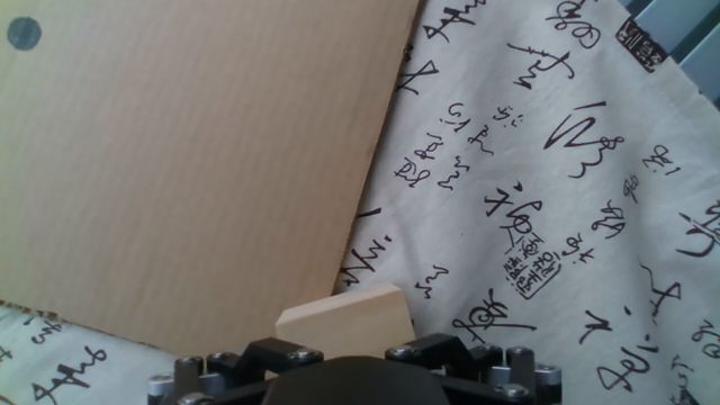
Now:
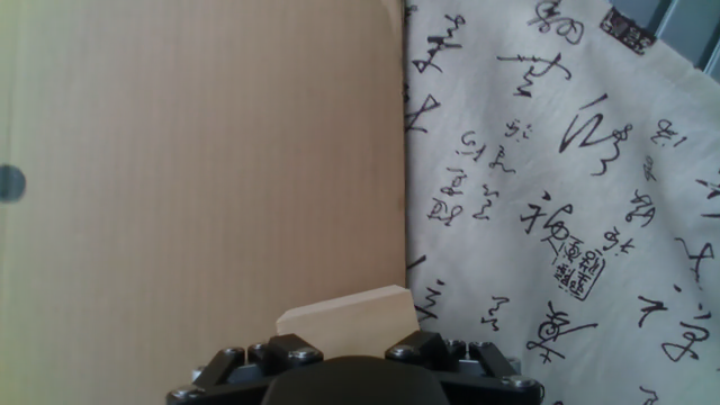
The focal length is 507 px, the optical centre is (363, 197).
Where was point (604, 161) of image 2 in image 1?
[585, 164]
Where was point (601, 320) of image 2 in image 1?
[541, 325]
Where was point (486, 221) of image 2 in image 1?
[449, 190]
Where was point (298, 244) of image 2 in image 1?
[262, 160]
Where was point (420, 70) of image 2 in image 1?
[428, 35]
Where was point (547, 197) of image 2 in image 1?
[518, 187]
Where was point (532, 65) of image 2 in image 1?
[540, 59]
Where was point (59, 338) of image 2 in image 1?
[22, 179]
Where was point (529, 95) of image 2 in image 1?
[529, 86]
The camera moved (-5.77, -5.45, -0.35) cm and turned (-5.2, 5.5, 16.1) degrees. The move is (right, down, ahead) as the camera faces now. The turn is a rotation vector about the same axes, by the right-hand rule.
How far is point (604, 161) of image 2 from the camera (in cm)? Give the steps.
Match in image 1: (585, 164)
Lens distortion: small
Corrected for the turn = (585, 164) rotated by (5.2, -5.5, -16.1) degrees = (509, 67)
Disparity in x = 509 - 604 = -95 px
Pixels from centre = 509 - 363 = 146 px
Depth = (focal length * move right - pixels from centre * move ahead) / disparity = (507 * (-5.77) - 146 * (-0.35)) / (-95) = (-2925.39 - (-51.1)) / (-95) = -2874.29 / (-95) = 30.3 cm
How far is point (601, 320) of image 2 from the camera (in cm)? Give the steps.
Match in image 1: (541, 325)
Lens distortion: small
Corrected for the turn = (541, 325) rotated by (5.2, -5.5, -16.1) degrees = (507, 229)
Disparity in x = 507 - 601 = -94 px
Pixels from centre = 507 - 363 = 144 px
Depth = (focal length * move right - pixels from centre * move ahead) / disparity = (507 * (-5.77) - 144 * (-0.35)) / (-94) = (-2925.39 - (-50.4)) / (-94) = -2874.99 / (-94) = 30.6 cm
